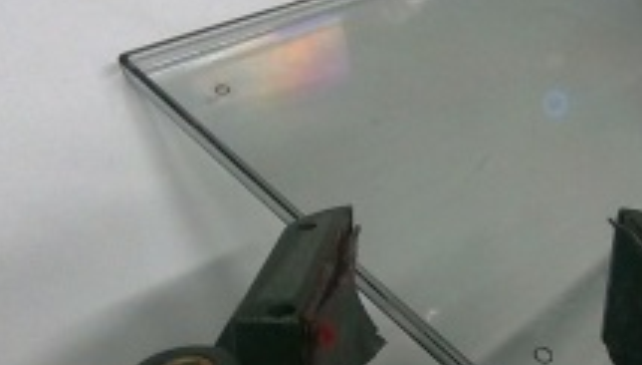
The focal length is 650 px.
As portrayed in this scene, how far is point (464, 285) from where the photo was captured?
0.143 metres

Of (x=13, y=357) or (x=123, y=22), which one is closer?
(x=13, y=357)

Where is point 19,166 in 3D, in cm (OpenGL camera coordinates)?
(-5.7, 0.3, -13.7)

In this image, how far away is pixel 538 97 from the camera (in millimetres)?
185

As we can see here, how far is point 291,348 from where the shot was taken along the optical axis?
2.88 inches

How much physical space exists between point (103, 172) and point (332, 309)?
73mm

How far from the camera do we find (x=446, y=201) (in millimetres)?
155

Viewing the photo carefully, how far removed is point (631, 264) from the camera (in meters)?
0.084

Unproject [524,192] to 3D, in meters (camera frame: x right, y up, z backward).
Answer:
(0.052, -0.003, -0.163)

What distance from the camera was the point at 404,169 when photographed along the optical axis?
0.158 metres

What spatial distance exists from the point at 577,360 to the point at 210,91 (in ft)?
0.344

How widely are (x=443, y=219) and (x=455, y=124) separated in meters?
0.031

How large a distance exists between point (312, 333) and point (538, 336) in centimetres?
8.4

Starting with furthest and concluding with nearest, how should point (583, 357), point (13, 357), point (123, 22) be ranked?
1. point (123, 22)
2. point (583, 357)
3. point (13, 357)

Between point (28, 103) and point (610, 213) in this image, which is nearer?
point (28, 103)

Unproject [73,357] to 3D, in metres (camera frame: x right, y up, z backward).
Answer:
(-0.042, -0.031, -0.118)

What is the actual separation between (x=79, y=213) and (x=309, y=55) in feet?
0.228

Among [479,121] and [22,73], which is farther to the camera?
[479,121]

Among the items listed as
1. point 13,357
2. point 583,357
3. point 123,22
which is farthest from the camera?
point 123,22

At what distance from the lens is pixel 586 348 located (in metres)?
0.141

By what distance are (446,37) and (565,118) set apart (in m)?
0.042

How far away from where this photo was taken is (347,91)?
0.168 meters

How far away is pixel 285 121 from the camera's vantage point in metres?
0.158
